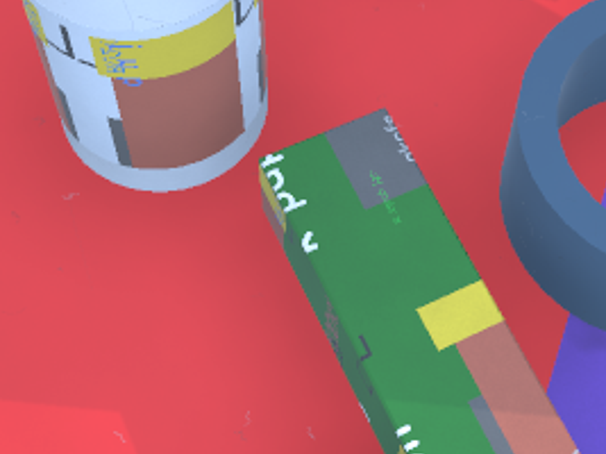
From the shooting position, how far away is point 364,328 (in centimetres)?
39.0

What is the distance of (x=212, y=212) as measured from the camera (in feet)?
1.457

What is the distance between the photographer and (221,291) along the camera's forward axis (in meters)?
0.433

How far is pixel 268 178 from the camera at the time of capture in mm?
411

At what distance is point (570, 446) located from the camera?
0.374m

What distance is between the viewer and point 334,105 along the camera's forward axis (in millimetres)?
460
